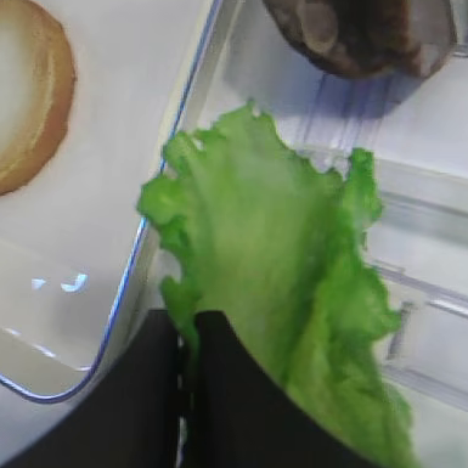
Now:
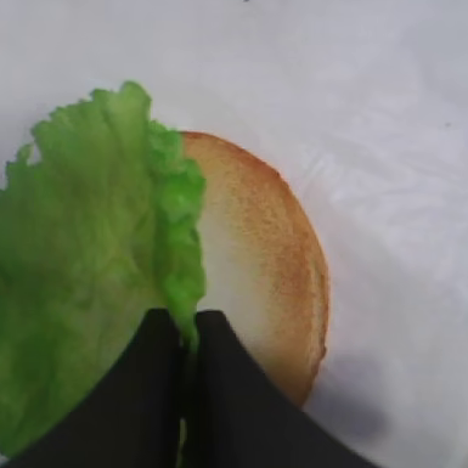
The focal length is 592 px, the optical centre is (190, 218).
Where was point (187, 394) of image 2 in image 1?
on the gripper
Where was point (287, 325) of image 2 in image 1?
[49, 86]
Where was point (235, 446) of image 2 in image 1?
on the gripper
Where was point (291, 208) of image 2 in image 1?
[57, 26]
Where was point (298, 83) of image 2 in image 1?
out of view
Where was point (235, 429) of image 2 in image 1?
on the gripper
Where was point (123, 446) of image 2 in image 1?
on the gripper
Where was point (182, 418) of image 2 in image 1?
on the gripper
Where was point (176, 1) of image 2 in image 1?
out of view
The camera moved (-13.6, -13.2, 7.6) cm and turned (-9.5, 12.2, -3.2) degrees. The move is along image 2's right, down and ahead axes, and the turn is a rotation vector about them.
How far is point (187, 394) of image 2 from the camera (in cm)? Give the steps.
In image 1: it moves with the camera, so can't triangulate
Depth by eye ≈ 11.2 cm
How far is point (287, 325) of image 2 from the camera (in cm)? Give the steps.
In image 1: (49, 86)
Lens distortion: small
Corrected for the turn = (49, 86) rotated by (9.5, -12.2, 3.2) degrees = (-95, -51)
Shift in x = -95 - 287 = -382 px
Pixels from centre = -95 - 190 = -285 px
Depth = (focal length · move right - pixels from centre · move ahead) / shift = (592 · (-13.6) - (-285) · 7.6) / (-382) = (-8051.2 - (-2166)) / (-382) = -5885.2 / (-382) = 15.4 cm
